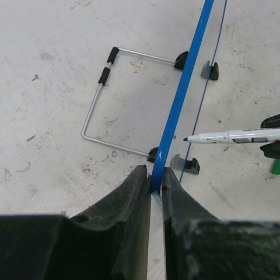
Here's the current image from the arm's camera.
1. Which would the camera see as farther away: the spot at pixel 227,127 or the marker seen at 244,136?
spot at pixel 227,127
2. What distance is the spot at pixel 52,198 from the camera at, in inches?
13.0
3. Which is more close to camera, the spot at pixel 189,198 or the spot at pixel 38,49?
spot at pixel 189,198
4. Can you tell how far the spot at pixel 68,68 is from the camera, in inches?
15.4
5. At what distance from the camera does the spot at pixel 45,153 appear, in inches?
13.7
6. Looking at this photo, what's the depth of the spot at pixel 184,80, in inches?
5.7
